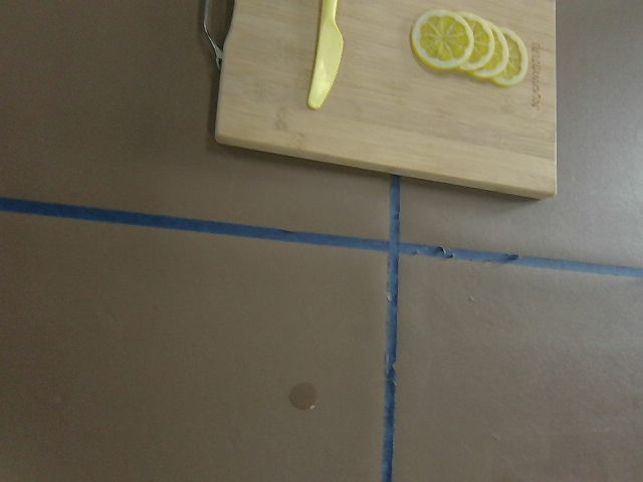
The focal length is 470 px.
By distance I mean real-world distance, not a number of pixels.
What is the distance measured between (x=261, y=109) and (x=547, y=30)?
1.044 ft

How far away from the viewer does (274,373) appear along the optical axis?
1.263ft

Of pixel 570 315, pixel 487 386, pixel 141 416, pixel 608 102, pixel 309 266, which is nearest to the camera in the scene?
pixel 141 416

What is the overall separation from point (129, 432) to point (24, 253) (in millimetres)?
154

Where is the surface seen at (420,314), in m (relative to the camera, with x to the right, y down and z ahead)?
(0.090, 0.065, 0.426)

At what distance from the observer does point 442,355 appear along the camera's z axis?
42.7 centimetres

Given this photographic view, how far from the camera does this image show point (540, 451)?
44.3 centimetres

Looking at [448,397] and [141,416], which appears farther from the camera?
[448,397]

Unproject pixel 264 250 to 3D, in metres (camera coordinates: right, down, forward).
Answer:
(-0.048, 0.006, 0.394)

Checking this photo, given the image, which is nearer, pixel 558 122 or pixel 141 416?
pixel 141 416

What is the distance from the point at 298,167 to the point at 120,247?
16.1cm

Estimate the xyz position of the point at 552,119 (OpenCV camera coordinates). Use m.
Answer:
(0.232, -0.125, 0.472)

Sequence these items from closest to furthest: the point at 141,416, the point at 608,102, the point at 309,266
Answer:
the point at 141,416 → the point at 309,266 → the point at 608,102

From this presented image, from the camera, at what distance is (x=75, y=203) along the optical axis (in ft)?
1.178

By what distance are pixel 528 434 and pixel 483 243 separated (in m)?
0.186

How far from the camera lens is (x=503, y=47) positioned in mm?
456

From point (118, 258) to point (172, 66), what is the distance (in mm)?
166

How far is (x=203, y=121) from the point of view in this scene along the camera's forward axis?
0.393 metres

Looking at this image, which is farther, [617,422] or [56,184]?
[617,422]

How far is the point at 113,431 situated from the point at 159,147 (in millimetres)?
222

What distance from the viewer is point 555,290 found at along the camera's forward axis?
0.469 meters

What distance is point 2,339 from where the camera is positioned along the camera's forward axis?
336 mm

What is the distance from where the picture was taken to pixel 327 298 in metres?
0.404
